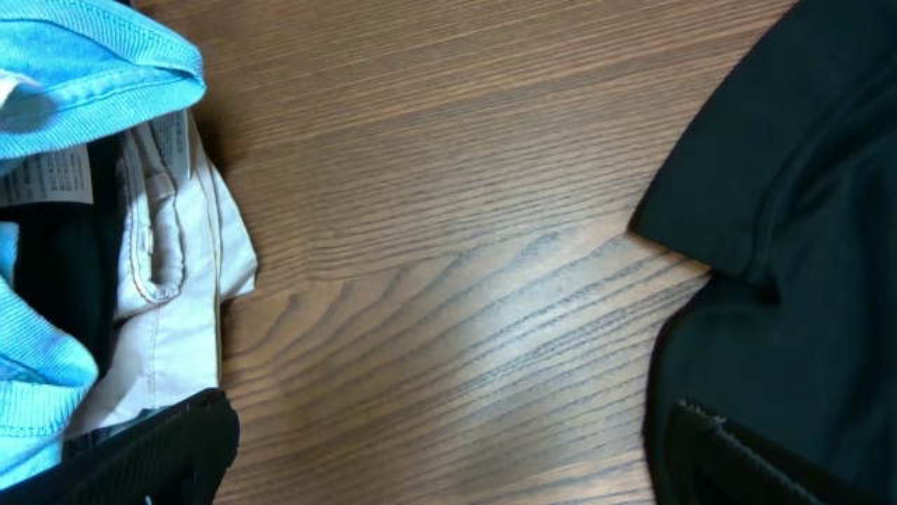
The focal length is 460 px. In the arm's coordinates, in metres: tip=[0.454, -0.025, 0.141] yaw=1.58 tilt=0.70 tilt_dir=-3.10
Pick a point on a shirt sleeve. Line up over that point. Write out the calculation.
Shirt sleeve: at (732, 178)
Going straight down, the gripper lands at: (456, 385)
Error right in the image ≈ 0.154 m
Error up in the image ≈ 0.112 m
Image right, in the arm's axes = (cos(yaw), sin(yaw)) = (cos(1.58), sin(1.58)) = (-0.009, 1.000)
Image up, in the arm's axes = (-sin(yaw), cos(yaw)) = (-1.000, -0.009)
Move = error right * image right + error up * image up = 0.154 * (-0.009, 1.000) + 0.112 * (-1.000, -0.009) = (-0.113, 0.153) m
Target = tip + move = (0.454, -0.025) + (-0.113, 0.153) = (0.341, 0.128) m
Distance to move = sqrt((-0.113)^2 + 0.153^2) = 0.190 m
Lined up before moving (within 0.02 m)? 0.190 >= 0.02, so no
